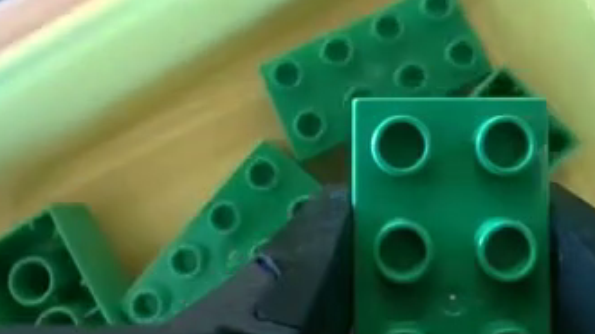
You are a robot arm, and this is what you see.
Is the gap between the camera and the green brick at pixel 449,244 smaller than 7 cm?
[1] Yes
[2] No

2

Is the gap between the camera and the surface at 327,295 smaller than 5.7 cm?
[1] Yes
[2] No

2

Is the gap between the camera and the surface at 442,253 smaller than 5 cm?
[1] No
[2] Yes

1

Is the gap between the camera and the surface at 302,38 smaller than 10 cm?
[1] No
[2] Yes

1

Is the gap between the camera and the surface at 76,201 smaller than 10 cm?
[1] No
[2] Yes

1

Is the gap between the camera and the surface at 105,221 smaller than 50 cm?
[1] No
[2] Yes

2

